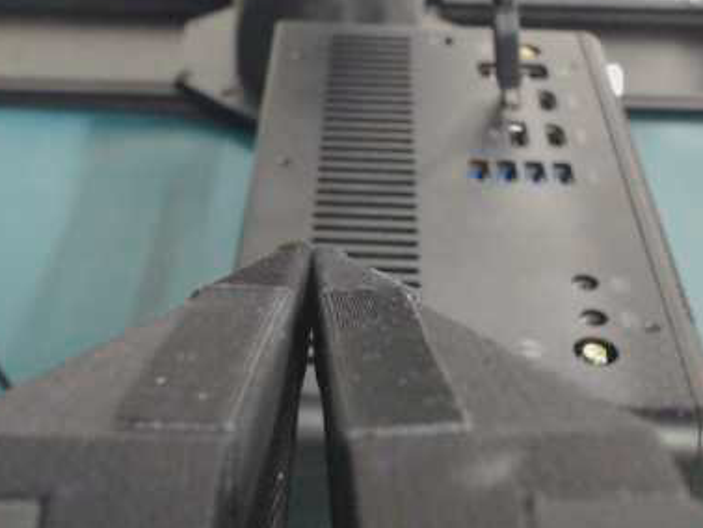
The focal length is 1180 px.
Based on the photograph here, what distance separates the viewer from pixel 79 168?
68.6 cm

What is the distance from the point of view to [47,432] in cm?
6.6

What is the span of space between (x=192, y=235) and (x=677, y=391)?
1.266 feet

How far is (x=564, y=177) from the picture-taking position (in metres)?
0.378

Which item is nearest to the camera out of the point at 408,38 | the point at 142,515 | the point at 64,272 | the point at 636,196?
the point at 142,515

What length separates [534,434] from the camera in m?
0.067

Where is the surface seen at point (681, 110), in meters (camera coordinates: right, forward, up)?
(0.217, 0.776, 0.101)

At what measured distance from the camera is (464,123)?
1.312 ft

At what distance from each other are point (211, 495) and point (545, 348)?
242 mm

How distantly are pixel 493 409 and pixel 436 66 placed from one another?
37.5 centimetres

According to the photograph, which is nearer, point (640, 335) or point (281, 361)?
point (281, 361)

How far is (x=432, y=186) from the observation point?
365mm

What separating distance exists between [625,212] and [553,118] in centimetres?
6.4

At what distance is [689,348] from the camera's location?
298 mm

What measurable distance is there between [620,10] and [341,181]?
575 millimetres

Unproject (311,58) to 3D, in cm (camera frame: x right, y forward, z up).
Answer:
(-1.5, 44.1, 7.7)

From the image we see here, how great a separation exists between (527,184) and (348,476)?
30.8cm

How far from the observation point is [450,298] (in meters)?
0.317

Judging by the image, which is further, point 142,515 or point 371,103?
point 371,103

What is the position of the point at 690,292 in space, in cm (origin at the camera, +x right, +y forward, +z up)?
(17.8, 62.3, -1.5)

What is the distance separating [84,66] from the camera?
0.786m

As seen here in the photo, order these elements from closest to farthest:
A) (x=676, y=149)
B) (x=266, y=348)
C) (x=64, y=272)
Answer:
(x=266, y=348)
(x=64, y=272)
(x=676, y=149)
